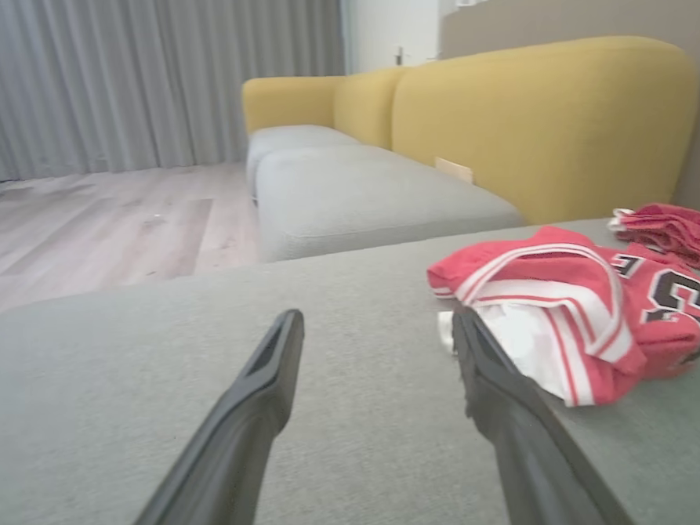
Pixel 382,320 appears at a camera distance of 35.1 cm.
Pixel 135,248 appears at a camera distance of 168.0 cm.
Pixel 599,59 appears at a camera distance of 70.3 cm.
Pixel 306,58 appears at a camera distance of 356.8 cm.
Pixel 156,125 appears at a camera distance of 346.2 cm.
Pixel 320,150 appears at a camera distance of 146.3 cm.
